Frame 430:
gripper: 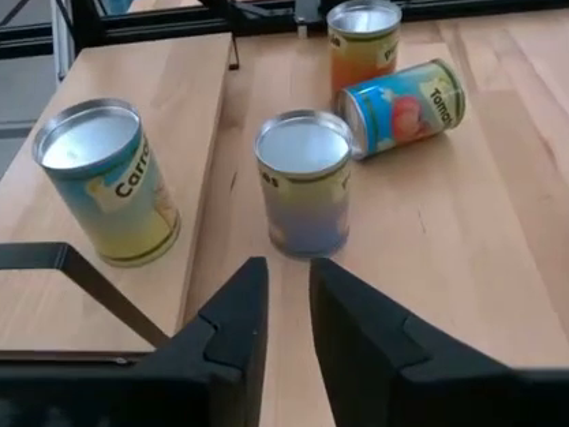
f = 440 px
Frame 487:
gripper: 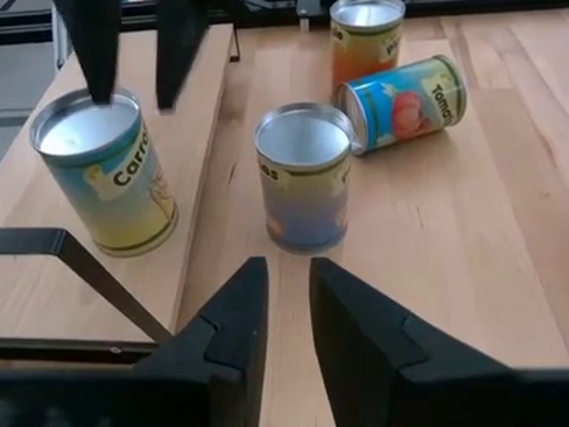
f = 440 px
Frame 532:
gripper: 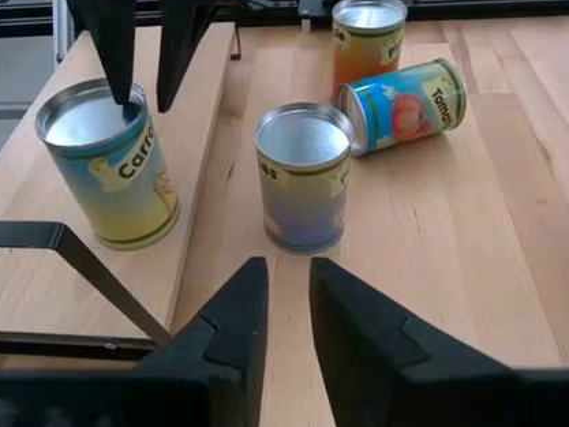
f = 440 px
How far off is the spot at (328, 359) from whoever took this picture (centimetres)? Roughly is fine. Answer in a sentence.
The estimated depth of the spot at (328, 359) from the camera is 9 cm.
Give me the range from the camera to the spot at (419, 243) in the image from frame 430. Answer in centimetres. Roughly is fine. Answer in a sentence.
The camera sees the spot at (419, 243) in the image from frame 430 at a depth of 36 cm.
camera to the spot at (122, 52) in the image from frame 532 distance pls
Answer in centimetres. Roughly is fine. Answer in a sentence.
The estimated depth of the spot at (122, 52) in the image from frame 532 from the camera is 25 cm.
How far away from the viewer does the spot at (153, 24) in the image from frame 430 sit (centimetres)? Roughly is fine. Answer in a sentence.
The z-distance from the camera to the spot at (153, 24) in the image from frame 430 is 65 cm.
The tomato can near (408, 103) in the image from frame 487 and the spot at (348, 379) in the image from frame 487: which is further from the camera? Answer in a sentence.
Depth comparison of the tomato can near (408, 103) in the image from frame 487 and the spot at (348, 379) in the image from frame 487: the farther is the tomato can near (408, 103) in the image from frame 487.
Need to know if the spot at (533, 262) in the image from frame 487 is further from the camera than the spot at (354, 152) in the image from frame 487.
no
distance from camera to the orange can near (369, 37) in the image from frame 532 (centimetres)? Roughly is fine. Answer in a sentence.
The orange can near (369, 37) in the image from frame 532 lies at roughly 40 cm from the camera.
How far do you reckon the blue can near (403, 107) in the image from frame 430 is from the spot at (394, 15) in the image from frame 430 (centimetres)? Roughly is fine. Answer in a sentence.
The 3D distance between the blue can near (403, 107) in the image from frame 430 and the spot at (394, 15) in the image from frame 430 comes to 9 cm.
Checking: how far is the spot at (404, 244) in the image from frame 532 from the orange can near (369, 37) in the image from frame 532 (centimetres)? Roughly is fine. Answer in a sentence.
The straight-line distance between the spot at (404, 244) in the image from frame 532 and the orange can near (369, 37) in the image from frame 532 is 19 cm.
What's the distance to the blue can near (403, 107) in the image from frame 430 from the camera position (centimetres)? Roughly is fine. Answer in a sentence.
The blue can near (403, 107) in the image from frame 430 lies at roughly 39 cm from the camera.
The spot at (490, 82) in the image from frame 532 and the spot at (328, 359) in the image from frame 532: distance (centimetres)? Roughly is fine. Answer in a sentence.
Going straight from the spot at (490, 82) in the image from frame 532 to the spot at (328, 359) in the image from frame 532 covers 49 cm.
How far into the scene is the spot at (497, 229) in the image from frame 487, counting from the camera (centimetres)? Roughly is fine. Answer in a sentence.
The estimated depth of the spot at (497, 229) in the image from frame 487 from the camera is 36 cm.
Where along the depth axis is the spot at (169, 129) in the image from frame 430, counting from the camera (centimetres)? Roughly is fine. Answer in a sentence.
Looking through the camera, the spot at (169, 129) in the image from frame 430 is about 41 cm away.
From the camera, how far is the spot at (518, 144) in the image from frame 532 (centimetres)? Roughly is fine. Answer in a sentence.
From the lens, the spot at (518, 144) in the image from frame 532 is about 43 cm away.
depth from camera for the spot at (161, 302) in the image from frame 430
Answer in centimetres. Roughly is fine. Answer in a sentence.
The camera is separated from the spot at (161, 302) in the image from frame 430 by 29 cm.
